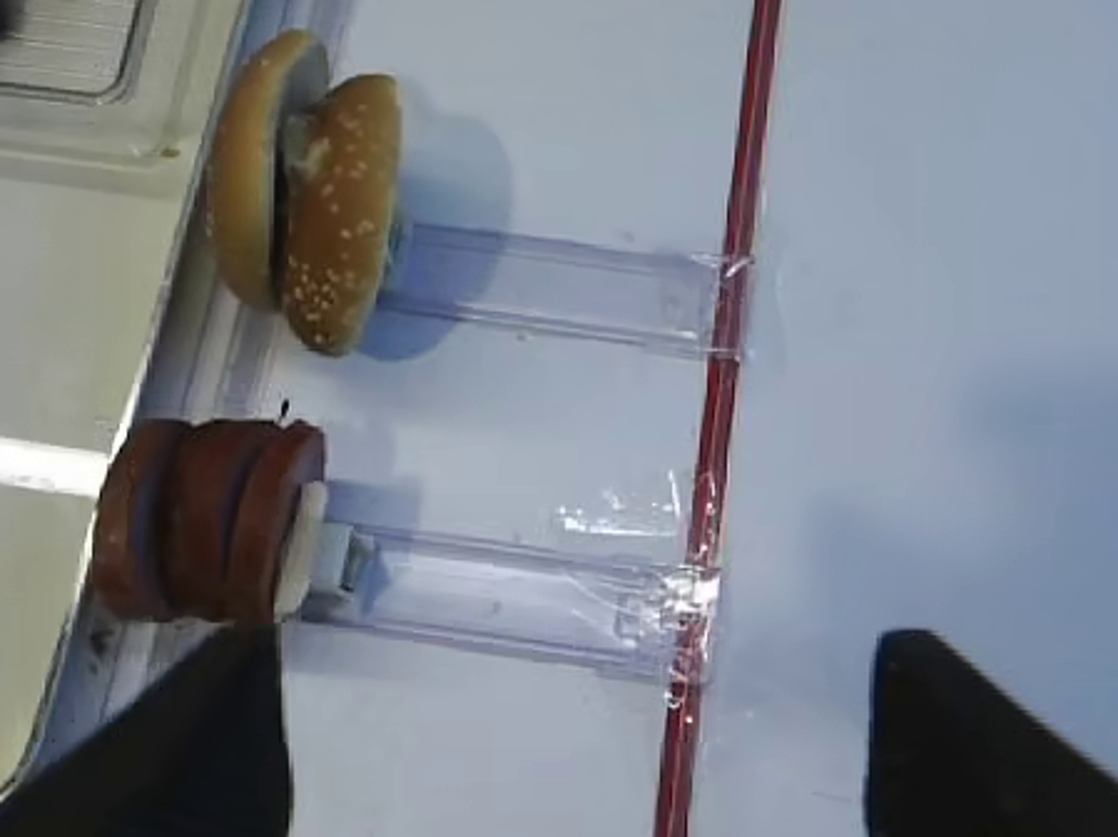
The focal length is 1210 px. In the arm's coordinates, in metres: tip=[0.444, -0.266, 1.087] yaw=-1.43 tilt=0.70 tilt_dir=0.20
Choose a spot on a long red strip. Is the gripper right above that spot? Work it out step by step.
Long red strip: pixel (676, 795)
Spot straight below the gripper: (612, 771)
Error right in the image: about 0.020 m
Error up in the image: about -0.008 m
Image right, in the arm's axes = (cos(yaw), sin(yaw)) = (cos(-1.43), sin(-1.43)) = (0.140, -0.990)
Image up, in the arm's axes = (-sin(yaw), cos(yaw)) = (0.990, 0.140)
Move = error right * image right + error up * image up = 0.020 * (0.140, -0.990) + (-0.008) * (0.990, 0.140) = (-0.005, -0.021) m
New position = tip + move = (0.444, -0.266) + (-0.005, -0.021) = (0.439, -0.287) m
Distance to move = sqrt((-0.005)^2 + (-0.021)^2) = 0.022 m
Lined up (within 0.02 m)? 0.022 >= 0.02, so no
